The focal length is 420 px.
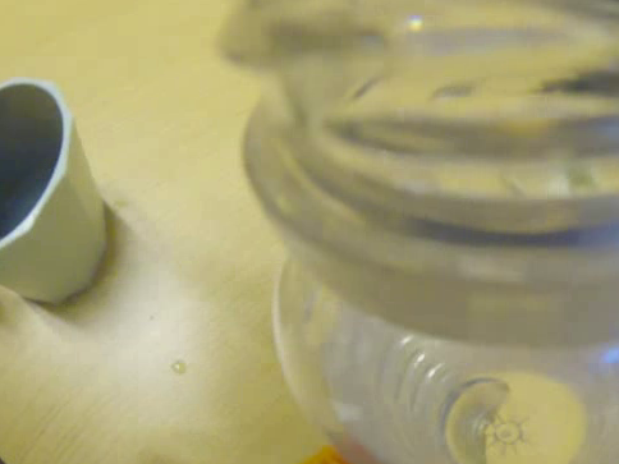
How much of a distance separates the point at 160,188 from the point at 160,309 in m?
0.094

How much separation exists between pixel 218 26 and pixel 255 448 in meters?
0.386

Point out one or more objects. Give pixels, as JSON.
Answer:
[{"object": "wooden table", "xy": [123, 51]}, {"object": "clear glass bottle", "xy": [513, 281]}]

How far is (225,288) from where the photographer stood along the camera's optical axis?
0.915 feet

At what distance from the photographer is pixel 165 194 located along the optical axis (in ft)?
0.963

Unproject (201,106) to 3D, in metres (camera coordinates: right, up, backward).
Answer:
(-0.098, 0.110, -0.321)

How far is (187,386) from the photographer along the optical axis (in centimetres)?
25.1

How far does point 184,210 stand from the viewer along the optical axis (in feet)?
0.959

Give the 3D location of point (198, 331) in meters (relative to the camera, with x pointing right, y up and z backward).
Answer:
(-0.078, -0.069, -0.265)

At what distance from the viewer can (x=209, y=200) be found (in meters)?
0.299

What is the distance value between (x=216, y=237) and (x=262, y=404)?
127 mm

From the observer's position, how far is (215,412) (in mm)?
249

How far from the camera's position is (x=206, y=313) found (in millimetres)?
270

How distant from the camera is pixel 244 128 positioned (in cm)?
32.4

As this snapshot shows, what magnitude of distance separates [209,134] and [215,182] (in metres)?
0.045
